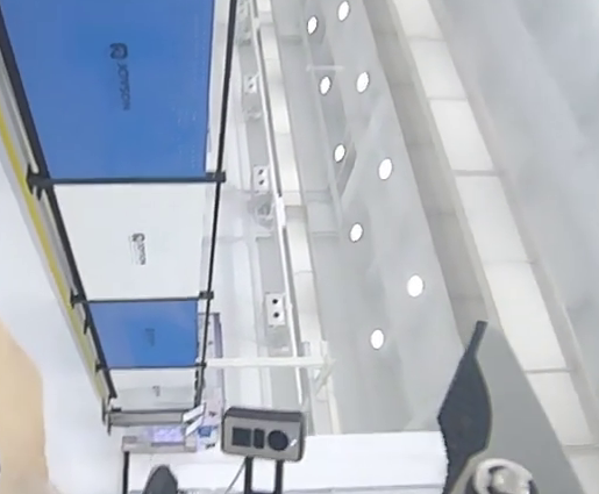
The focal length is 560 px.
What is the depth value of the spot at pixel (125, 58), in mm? 2634 mm
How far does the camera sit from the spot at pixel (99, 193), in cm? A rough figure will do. 336 cm
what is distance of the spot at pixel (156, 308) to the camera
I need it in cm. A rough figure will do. 460 cm
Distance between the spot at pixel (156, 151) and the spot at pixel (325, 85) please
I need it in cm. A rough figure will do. 807 cm
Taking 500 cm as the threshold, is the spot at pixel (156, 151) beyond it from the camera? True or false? false
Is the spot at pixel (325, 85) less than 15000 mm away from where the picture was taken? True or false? true
